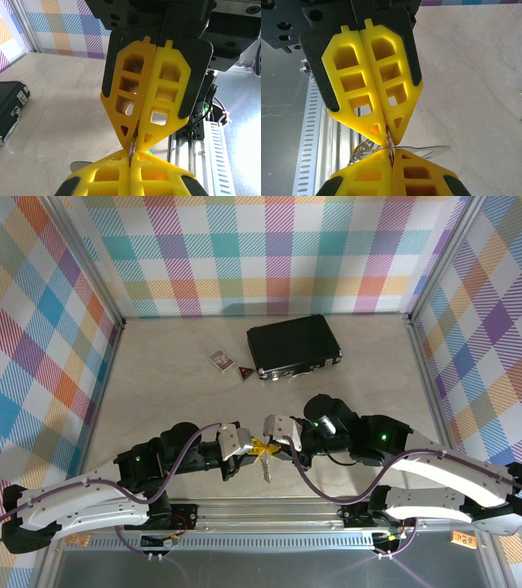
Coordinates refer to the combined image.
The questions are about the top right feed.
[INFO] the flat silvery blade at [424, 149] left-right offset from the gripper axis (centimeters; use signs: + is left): -7.7
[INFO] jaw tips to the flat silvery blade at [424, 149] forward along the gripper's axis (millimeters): 206
